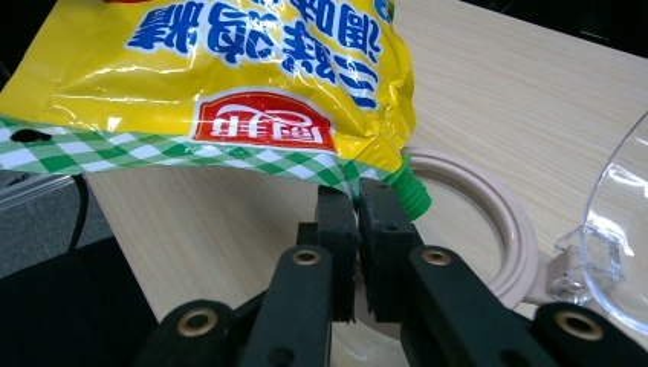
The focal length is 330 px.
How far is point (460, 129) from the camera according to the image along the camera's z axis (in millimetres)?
312

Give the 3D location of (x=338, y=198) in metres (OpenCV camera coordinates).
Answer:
(0.004, 0.004, 0.093)

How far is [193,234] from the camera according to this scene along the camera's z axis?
8.98 inches

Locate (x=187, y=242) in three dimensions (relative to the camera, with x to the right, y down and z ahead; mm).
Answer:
(-92, 40, 224)

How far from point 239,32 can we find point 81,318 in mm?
275

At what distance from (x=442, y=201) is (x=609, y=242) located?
155mm

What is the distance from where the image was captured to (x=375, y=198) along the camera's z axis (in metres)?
0.089

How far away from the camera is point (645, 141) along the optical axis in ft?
0.328

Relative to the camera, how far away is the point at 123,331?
0.258 meters

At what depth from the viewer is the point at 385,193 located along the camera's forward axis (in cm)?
9.2

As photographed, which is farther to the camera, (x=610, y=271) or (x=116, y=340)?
(x=116, y=340)

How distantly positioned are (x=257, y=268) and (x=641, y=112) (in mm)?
407

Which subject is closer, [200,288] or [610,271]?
[610,271]

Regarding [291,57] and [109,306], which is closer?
[291,57]

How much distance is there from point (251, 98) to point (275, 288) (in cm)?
6.3

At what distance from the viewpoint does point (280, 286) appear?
0.201ft

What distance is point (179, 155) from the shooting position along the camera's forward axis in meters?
0.089
